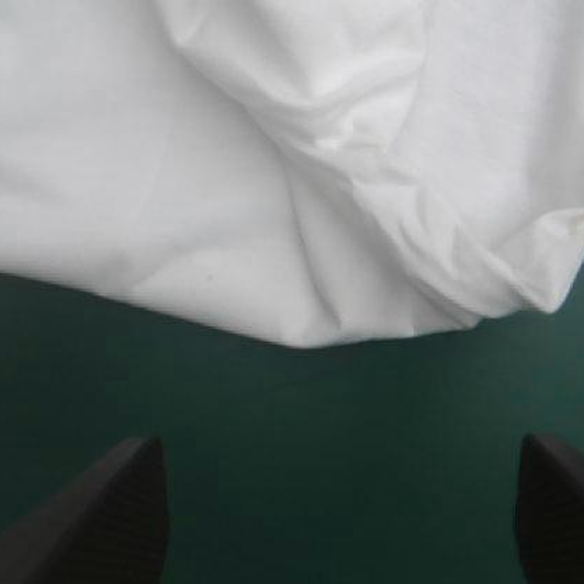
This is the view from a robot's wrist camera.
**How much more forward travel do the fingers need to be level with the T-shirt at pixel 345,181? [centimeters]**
12.3 cm

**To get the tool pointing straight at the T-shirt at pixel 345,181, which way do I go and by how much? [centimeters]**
right by 0.4 cm; up by 3.1 cm

